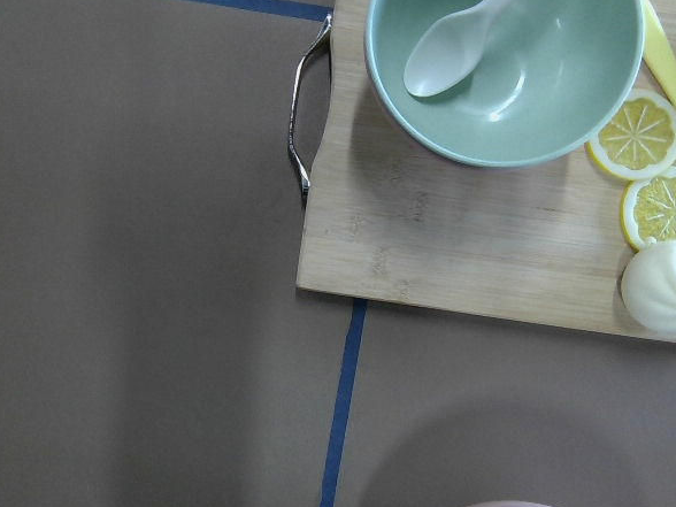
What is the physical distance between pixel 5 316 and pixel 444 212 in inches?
11.59

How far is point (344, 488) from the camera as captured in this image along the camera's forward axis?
354mm

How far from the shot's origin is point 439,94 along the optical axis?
0.313m

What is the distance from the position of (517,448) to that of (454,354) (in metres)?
0.076

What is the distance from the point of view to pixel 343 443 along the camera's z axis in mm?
354

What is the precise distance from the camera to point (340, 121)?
0.334 meters

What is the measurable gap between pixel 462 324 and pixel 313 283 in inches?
4.04

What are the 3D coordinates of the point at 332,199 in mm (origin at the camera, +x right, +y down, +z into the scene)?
(-3, -34, 336)

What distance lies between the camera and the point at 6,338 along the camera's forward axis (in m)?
0.349

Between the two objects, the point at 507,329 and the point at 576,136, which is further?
the point at 507,329

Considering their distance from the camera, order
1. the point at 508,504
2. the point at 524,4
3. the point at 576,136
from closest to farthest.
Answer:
the point at 576,136
the point at 524,4
the point at 508,504

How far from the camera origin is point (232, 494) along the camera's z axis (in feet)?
1.161

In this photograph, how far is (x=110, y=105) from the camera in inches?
13.55

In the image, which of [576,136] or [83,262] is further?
[83,262]

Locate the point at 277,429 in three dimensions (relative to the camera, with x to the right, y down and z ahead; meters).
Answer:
(-0.040, 0.117, 0.353)

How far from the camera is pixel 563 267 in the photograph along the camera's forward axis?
0.341 metres

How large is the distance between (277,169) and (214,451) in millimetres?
191

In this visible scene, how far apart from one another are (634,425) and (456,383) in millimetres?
122

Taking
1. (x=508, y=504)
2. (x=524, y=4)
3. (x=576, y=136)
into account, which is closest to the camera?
(x=576, y=136)

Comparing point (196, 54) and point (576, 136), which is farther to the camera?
point (196, 54)

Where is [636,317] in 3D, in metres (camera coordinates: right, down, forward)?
(0.185, 0.040, 0.330)

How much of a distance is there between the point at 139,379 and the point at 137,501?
0.082m

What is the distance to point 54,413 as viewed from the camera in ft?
1.151
